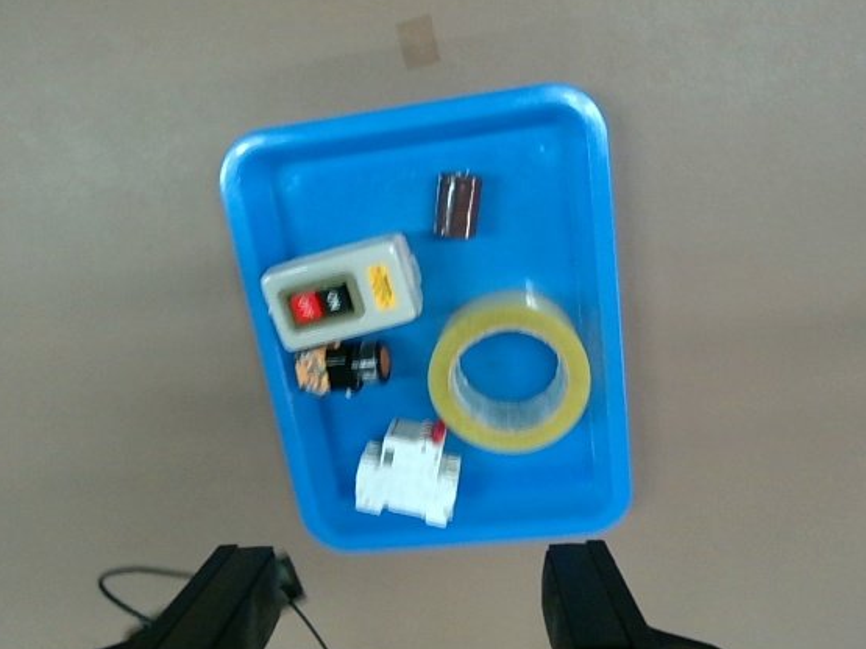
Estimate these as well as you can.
Which of the shallow blue plastic tray at 325,184 or the tape would be the wrong answer to 'which is smaller in real life?' the shallow blue plastic tray
If you could just squeeze the tape through an opening, would the shallow blue plastic tray at 325,184 make it through that same opening? no
